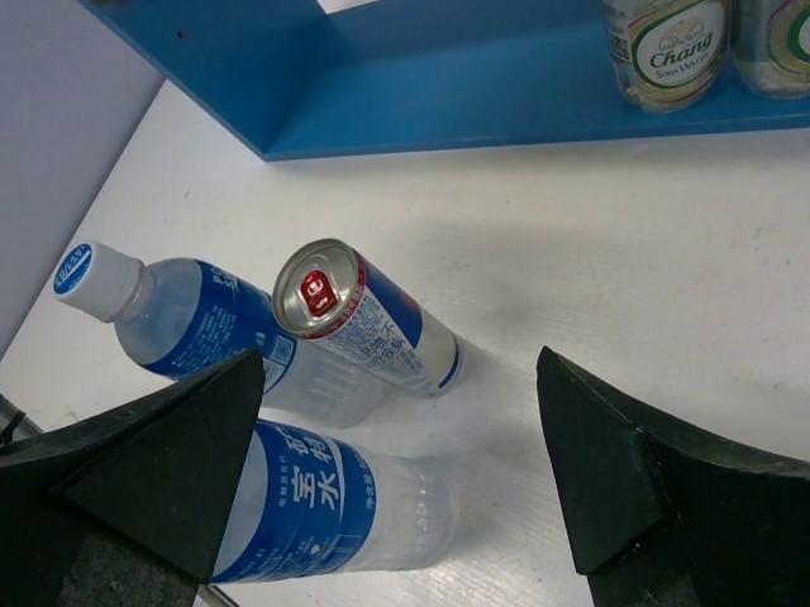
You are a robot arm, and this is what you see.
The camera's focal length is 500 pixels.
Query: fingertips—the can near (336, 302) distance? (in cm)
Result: 9.3 centimetres in a straight line.
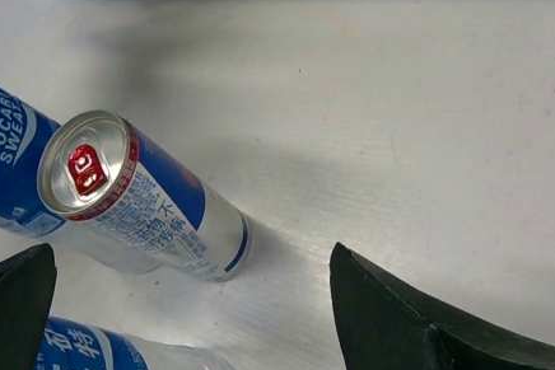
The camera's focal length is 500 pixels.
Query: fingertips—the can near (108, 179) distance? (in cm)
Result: 7.7 centimetres in a straight line.
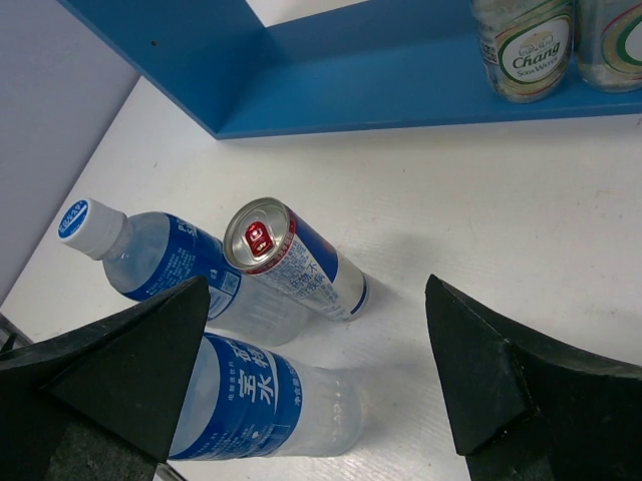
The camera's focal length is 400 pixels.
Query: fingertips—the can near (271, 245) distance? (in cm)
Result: 10.0 centimetres in a straight line.
